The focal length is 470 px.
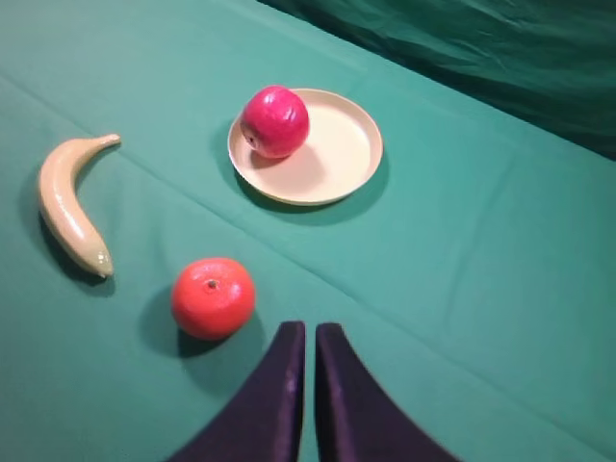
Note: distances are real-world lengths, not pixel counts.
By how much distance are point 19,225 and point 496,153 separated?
0.555 meters

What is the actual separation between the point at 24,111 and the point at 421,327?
1.768 ft

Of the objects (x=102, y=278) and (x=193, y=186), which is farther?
(x=193, y=186)

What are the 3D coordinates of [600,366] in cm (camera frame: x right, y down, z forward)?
(27.8, 13.6, 45.4)

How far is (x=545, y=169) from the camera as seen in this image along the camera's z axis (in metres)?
0.589

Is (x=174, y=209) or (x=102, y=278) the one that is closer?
(x=102, y=278)

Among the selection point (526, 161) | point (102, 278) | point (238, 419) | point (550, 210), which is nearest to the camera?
point (238, 419)

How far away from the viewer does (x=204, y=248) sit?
1.639 feet

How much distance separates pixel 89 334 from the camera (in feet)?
1.454

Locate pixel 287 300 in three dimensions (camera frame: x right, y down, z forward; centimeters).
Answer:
(-2.0, 7.7, 47.1)

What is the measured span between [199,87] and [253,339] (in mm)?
362

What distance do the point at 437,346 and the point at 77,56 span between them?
1.962 ft

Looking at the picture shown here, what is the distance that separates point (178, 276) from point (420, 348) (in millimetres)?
247

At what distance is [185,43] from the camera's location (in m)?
0.690

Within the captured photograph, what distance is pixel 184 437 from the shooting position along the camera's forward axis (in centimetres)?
39.9

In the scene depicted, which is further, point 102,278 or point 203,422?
point 102,278

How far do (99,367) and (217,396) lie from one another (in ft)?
0.358

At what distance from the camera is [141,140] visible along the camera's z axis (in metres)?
0.580

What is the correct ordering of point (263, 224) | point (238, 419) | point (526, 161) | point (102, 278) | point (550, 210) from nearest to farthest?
point (238, 419) → point (102, 278) → point (263, 224) → point (550, 210) → point (526, 161)

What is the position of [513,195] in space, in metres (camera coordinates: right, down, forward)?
(0.243, -0.032, 0.563)

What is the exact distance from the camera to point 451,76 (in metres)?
0.693

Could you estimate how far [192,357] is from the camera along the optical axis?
1.431 ft

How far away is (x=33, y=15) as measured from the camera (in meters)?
0.707
